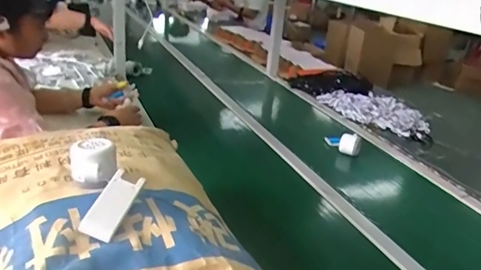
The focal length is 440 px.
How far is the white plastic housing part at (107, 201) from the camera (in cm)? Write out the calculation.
Endpoints: (124, 170), (85, 234)
Actual size ≈ 9.0 cm
Apparent size = √((124 − 85)² + (234 − 170)²) = 75 px
Depth = focal length × actual size / apparent size = 440 × 9.0 / 75 = 52.8 cm
